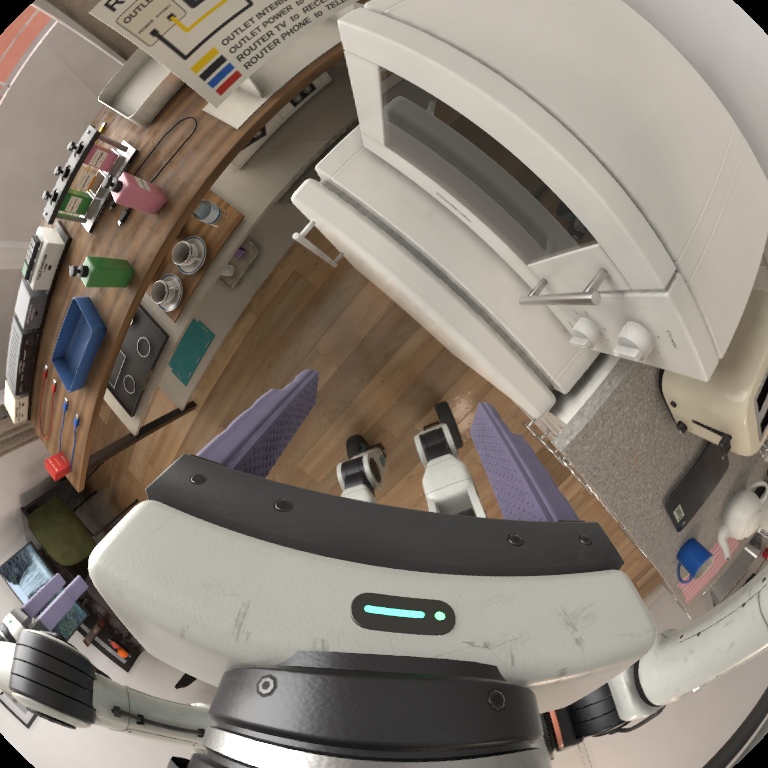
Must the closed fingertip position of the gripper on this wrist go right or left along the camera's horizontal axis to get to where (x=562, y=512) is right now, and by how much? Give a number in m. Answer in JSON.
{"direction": "right", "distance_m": 0.058}

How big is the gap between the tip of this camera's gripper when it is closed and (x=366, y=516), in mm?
139

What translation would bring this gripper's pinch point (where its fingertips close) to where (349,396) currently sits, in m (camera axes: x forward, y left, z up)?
(1.151, 0.159, -0.042)

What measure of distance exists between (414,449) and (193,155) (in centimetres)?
134.1

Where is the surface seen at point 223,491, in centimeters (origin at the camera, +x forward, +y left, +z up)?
(6.7, 3.9, -2.6)

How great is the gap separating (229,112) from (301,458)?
54.12 inches

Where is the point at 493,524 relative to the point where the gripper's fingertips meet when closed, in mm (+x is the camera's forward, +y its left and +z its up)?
(-134, -20, -24)

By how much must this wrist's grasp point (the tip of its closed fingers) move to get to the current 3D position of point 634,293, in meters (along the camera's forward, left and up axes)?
(0.003, -0.217, 0.094)

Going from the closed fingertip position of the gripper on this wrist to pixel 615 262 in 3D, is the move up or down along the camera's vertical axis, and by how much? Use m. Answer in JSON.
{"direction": "up", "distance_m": 0.116}

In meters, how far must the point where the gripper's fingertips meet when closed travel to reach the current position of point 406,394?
1.14

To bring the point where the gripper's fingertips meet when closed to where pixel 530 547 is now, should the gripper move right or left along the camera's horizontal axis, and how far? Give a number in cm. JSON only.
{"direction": "right", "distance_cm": 2.9}

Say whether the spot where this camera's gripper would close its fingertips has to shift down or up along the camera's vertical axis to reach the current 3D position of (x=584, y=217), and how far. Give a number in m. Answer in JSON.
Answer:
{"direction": "up", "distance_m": 0.146}

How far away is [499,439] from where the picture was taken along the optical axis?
155mm

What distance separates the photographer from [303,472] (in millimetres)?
1456

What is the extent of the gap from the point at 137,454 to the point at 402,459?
5.358 feet

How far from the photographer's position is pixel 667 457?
1.376ft

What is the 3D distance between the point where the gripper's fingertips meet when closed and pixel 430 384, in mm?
1143

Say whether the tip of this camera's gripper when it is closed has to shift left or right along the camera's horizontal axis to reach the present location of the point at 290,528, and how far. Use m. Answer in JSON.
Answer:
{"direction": "left", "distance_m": 0.029}

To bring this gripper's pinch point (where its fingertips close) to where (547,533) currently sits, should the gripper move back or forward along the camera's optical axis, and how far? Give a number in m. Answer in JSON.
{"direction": "back", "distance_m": 0.137}

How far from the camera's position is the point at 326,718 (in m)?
0.02
